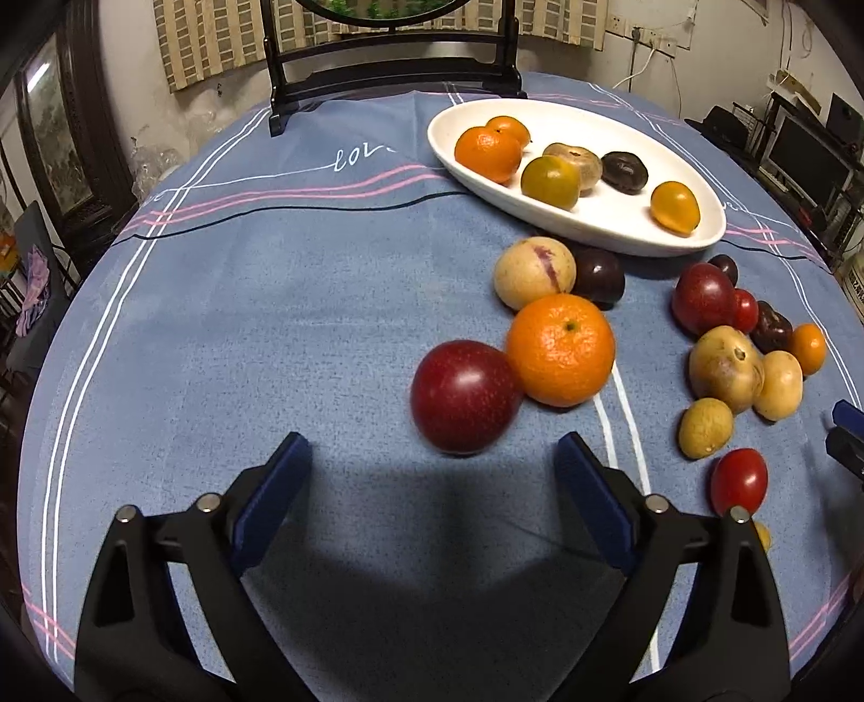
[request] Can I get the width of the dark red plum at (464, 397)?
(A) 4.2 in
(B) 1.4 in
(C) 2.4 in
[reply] (B)
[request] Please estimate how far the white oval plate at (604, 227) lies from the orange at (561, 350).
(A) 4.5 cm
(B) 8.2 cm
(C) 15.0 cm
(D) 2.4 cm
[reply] (B)
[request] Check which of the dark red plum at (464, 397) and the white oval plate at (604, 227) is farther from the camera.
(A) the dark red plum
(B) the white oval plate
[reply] (B)
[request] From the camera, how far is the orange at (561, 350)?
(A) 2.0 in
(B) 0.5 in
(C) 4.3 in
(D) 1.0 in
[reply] (C)
